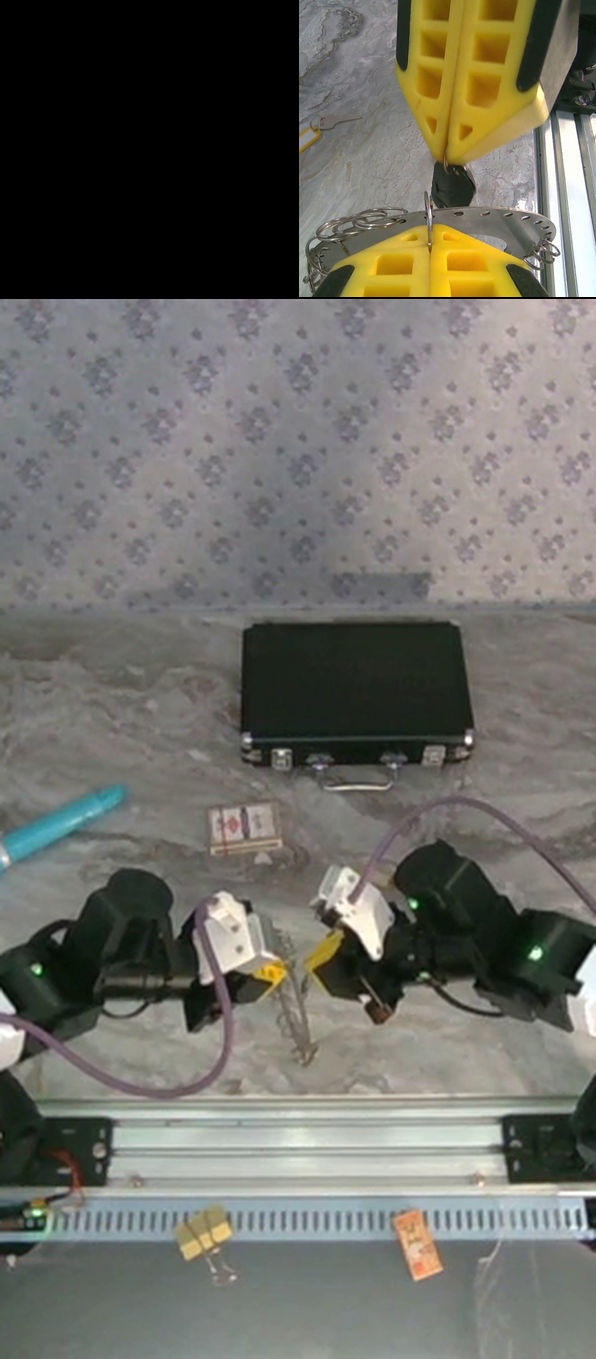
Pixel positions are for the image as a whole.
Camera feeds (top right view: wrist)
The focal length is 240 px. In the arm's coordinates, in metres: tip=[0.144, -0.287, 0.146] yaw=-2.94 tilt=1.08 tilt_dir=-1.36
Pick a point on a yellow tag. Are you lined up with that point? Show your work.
Yellow tag: pixel (301, 141)
Where the gripper would land if lowered vertically: (430, 285)
Offset right in the picture ~ -0.150 m
Offset up in the picture ~ 0.146 m
Picture right, in the arm's axes = (cos(yaw), sin(yaw)) = (cos(-2.94), sin(-2.94)) = (-0.980, -0.200)
Picture up, in the arm's axes = (-sin(yaw), cos(yaw)) = (0.200, -0.980)
Move = offset right * picture right + offset up * picture up = -0.150 * (-0.980, -0.200) + 0.146 * (0.200, -0.980) = (0.176, -0.113) m
Target = tip + move = (0.144, -0.287) + (0.176, -0.113) = (0.320, -0.400) m
Length of the move = sqrt(0.176**2 + (-0.113)**2) = 0.209 m
Lined up (within 0.02 m)? 0.209 >= 0.02, so no
